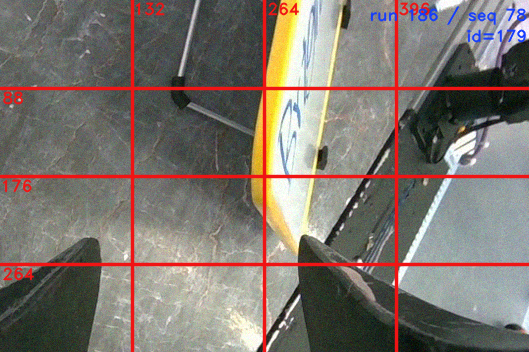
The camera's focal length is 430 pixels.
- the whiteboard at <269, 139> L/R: right
